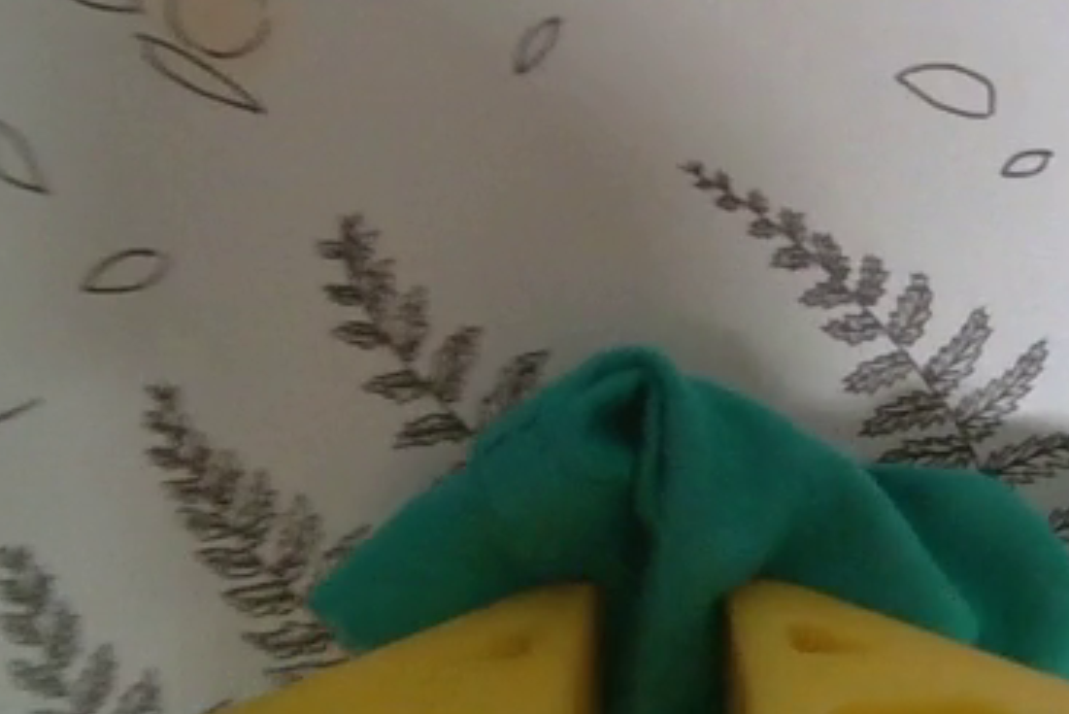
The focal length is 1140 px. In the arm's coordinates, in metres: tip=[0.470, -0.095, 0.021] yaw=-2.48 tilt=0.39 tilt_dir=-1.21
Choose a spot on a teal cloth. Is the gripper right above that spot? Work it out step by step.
Teal cloth: pixel (645, 482)
Going straight down, the gripper lands at: (660, 630)
Error right in the picture ~ -0.002 m
Error up in the picture ~ 0.014 m
Picture right, in the arm's axes = (cos(yaw), sin(yaw)) = (cos(-2.48), sin(-2.48)) = (-0.789, -0.614)
Picture up, in the arm's axes = (-sin(yaw), cos(yaw)) = (0.614, -0.789)
Move = error right * picture right + error up * picture up = -0.002 * (-0.789, -0.614) + 0.014 * (0.614, -0.789) = (0.010, -0.010) m
New position = tip + move = (0.470, -0.095) + (0.010, -0.010) = (0.480, -0.105) m
Length of the move = sqrt(0.010**2 + (-0.010)**2) = 0.014 m
Lined up (within 0.02 m)? 0.014 < 0.02, so yes
